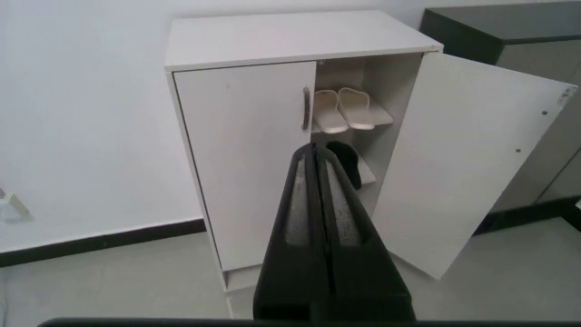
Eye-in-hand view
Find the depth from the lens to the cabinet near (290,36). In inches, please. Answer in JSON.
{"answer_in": 20.4}
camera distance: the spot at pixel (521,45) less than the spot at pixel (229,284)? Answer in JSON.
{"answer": true}
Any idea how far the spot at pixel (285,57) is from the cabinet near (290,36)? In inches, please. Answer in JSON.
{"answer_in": 3.5}
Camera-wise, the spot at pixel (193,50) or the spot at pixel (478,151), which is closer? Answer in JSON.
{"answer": "spot at pixel (193,50)"}
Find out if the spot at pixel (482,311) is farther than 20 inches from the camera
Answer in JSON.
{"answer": true}
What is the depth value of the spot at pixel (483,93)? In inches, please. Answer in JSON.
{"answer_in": 20.1}
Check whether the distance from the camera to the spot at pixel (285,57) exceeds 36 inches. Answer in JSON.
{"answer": false}
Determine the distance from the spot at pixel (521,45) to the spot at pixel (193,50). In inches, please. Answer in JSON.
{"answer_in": 23.9}
